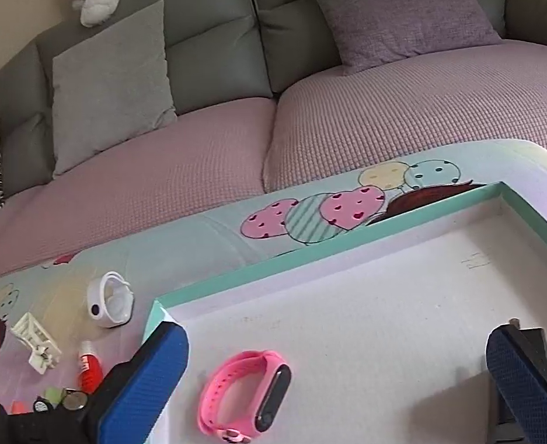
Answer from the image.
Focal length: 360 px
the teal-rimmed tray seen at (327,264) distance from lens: 10.3 in.
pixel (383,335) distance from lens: 8.3 in.
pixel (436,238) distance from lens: 9.9 in.
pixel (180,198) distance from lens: 20.2 in.
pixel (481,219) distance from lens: 9.6 in.
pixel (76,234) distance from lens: 21.1 in.
